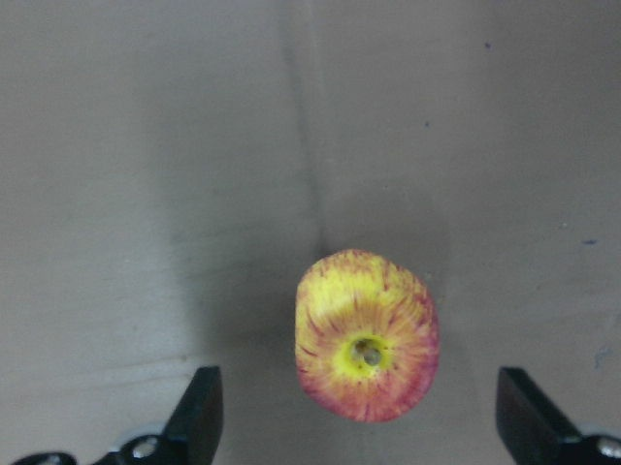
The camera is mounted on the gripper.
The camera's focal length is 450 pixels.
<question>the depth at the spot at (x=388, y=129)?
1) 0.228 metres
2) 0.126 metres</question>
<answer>1</answer>
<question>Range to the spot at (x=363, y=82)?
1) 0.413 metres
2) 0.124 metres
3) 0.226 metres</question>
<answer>3</answer>
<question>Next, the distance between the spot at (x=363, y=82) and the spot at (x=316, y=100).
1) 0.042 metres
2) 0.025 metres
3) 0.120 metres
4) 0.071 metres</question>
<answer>2</answer>
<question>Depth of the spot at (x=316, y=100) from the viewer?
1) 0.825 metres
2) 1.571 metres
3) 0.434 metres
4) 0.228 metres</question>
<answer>4</answer>
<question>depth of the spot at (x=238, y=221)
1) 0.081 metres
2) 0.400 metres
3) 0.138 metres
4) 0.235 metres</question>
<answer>4</answer>
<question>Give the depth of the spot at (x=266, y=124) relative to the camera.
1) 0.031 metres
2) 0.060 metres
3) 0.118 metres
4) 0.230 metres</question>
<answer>4</answer>
